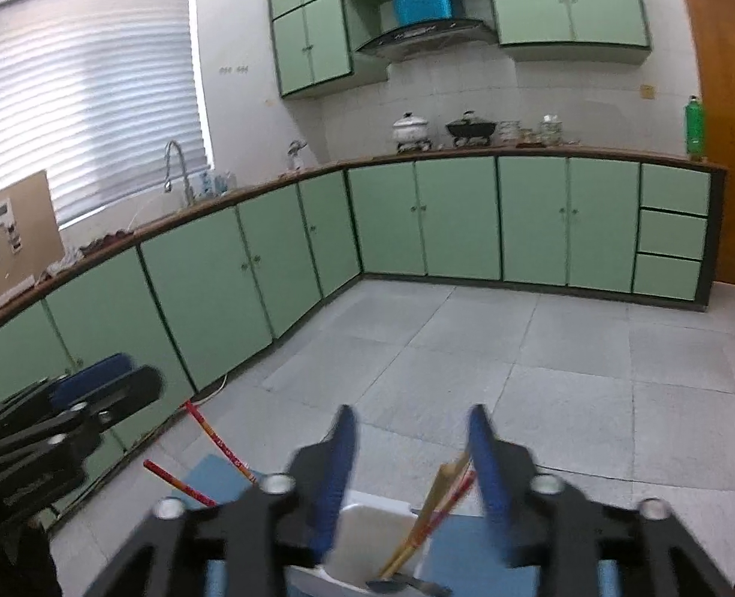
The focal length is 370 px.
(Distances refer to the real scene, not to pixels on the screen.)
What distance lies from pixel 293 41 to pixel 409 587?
2.77 m

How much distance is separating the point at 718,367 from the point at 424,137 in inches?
78.68

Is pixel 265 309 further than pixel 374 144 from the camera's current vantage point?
No

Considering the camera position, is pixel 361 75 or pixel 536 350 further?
pixel 361 75

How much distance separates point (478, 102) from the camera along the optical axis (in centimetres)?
205.6

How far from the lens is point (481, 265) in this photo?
1993mm

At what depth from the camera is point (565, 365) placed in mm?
1270

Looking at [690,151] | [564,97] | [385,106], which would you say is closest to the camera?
[690,151]

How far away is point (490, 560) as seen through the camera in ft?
0.92

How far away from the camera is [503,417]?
1111 mm

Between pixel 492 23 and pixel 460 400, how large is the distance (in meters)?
2.23

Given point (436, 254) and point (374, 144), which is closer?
point (436, 254)

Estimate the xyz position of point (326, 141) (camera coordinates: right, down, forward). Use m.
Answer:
(-0.357, -1.275, 2.786)

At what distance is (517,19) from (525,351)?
5.416 feet

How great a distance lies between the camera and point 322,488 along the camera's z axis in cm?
7.9

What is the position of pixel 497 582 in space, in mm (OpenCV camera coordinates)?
(116, 270, 256)

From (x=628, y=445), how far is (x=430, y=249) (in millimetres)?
1535

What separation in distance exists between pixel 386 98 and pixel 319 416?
218.3 centimetres

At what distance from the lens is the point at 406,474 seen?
99.7cm

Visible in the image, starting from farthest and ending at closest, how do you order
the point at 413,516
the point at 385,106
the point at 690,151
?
the point at 385,106 > the point at 690,151 > the point at 413,516

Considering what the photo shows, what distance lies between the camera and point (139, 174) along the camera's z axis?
1.62 meters

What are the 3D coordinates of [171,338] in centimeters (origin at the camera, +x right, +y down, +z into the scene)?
(-81.6, 15.1, 136.3)

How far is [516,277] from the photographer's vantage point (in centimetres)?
190.1
